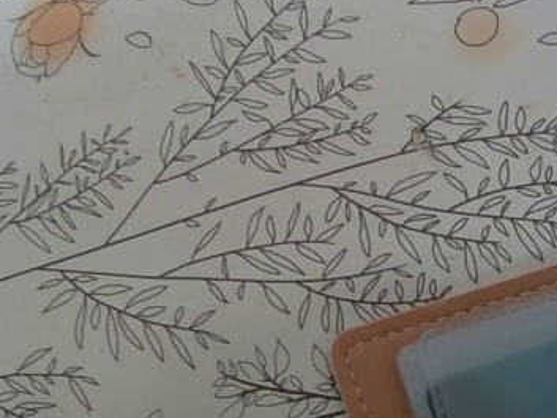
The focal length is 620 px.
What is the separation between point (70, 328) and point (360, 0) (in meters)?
0.09

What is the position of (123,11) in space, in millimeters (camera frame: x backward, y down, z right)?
(-137, -43, -34)

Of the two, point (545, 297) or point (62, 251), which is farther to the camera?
point (62, 251)

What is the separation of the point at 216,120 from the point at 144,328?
45 mm

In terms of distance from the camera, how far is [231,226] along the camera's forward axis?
0.12 meters

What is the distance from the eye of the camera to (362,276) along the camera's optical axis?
0.12m

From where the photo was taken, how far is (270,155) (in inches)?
4.93

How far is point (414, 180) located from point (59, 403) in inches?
3.29

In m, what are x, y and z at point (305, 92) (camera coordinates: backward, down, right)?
(-0.126, -0.023, 0.005)

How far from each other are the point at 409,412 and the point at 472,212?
0.126ft

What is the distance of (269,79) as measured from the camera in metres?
0.13

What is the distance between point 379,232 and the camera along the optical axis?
11.8 centimetres

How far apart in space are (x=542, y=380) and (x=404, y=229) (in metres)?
0.04

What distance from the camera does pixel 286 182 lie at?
124 millimetres

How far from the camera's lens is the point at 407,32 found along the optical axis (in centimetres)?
12.4

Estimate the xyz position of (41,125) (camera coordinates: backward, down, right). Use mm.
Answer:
(-136, -18, -52)

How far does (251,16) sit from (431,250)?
0.06m

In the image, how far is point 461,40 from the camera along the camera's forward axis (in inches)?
4.81

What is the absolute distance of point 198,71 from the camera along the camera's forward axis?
131 mm

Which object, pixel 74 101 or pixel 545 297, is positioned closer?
pixel 545 297
